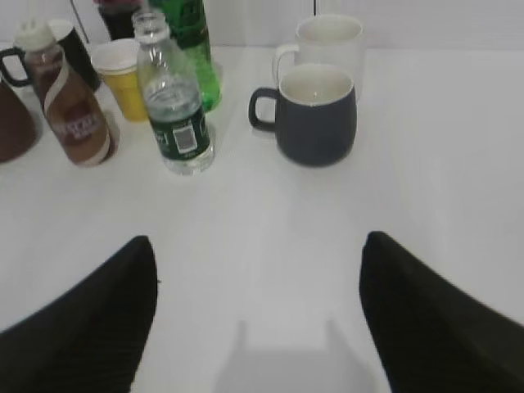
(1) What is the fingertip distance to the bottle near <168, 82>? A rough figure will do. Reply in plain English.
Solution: The gap between the jaw tips and the bottle near <168, 82> is about 29 cm.
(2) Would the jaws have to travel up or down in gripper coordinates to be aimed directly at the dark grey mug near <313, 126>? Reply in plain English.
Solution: To aim directly at the dark grey mug near <313, 126>, the end effector must shift, in its own frame, down.
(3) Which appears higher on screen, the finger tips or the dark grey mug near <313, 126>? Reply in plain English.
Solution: In the picture, the dark grey mug near <313, 126> appears higher than the finger tips.
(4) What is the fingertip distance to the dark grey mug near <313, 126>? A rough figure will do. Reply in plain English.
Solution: The gap between the jaw tips and the dark grey mug near <313, 126> is about 28 cm.
